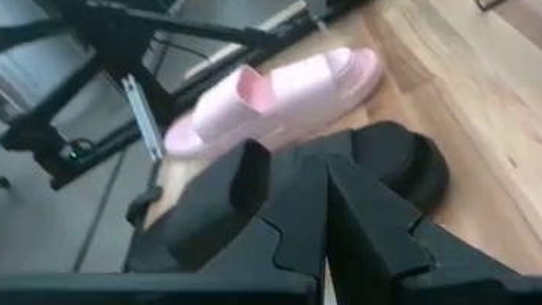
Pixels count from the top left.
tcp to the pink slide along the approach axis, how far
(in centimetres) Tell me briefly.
41.6 cm from the fingertips.
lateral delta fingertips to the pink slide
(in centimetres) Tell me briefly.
Around 1.0 cm to the left.
